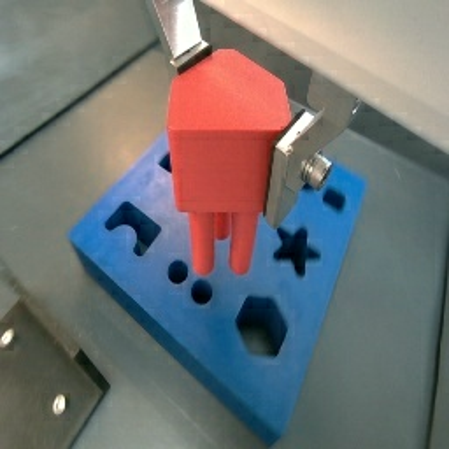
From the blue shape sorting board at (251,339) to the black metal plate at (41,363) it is 196 millimetres.
